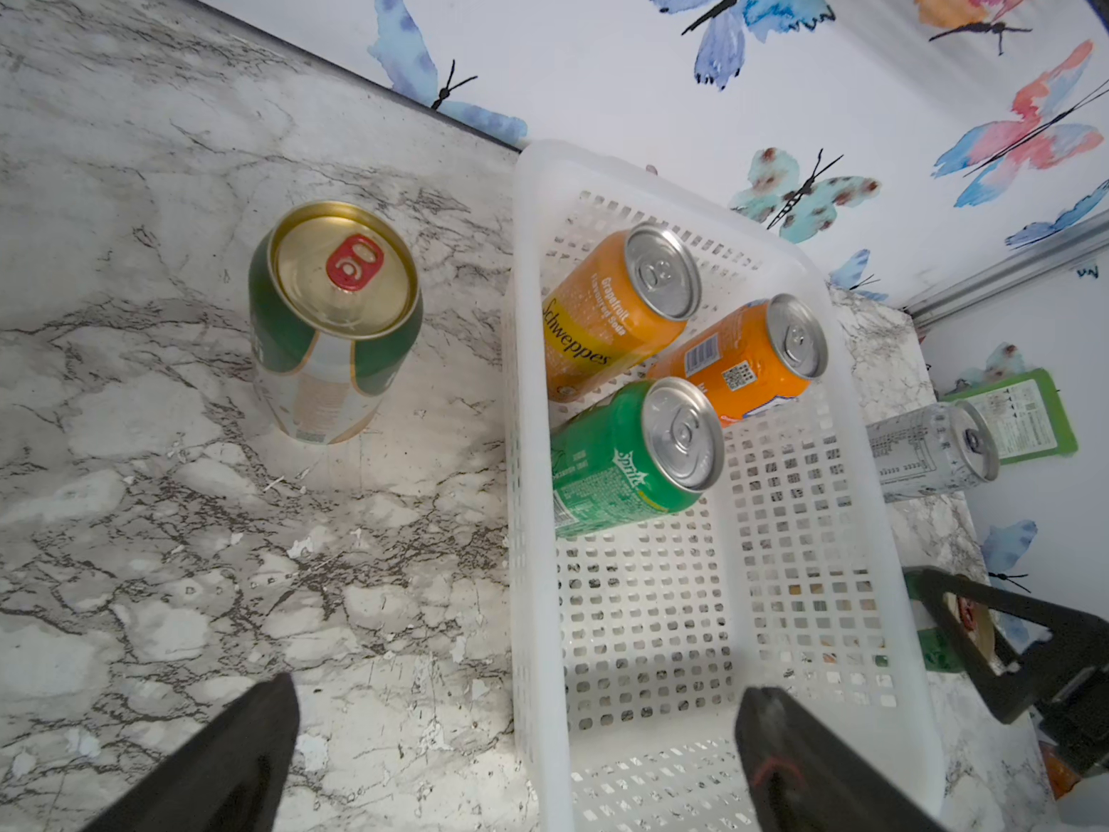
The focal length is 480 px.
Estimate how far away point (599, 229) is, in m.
0.304
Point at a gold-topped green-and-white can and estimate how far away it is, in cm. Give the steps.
Pixel: (332, 326)
Edges: (252, 329), (422, 315)
Apparent span = √((422 − 252)² + (329 − 315)²) = 171 px
Physical span ≈ 6.2 cm
Distance = focal length × physical span ÷ apparent span = 480 × 6.2 ÷ 171 = 17.4 cm
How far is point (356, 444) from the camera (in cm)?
27.5
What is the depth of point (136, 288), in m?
0.245
